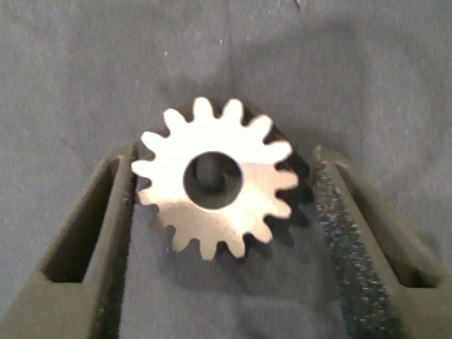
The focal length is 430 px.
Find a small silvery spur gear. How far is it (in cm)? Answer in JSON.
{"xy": [217, 214], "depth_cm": 11.3}
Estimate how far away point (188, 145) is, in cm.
11.3
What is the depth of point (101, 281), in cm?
7.6
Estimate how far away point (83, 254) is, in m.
0.088
